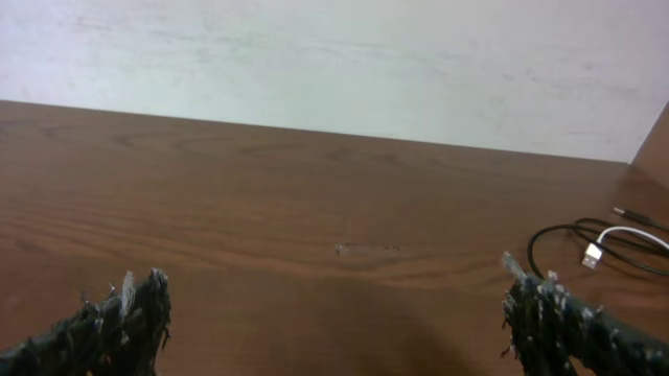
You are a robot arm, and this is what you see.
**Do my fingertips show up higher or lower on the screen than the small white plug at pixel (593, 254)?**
Lower.

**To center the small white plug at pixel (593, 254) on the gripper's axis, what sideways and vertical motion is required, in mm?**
Right: 294 millimeters, then down: 156 millimeters.

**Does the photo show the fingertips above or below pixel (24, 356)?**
Above.

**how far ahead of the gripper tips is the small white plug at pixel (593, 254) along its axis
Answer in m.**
0.244 meters.

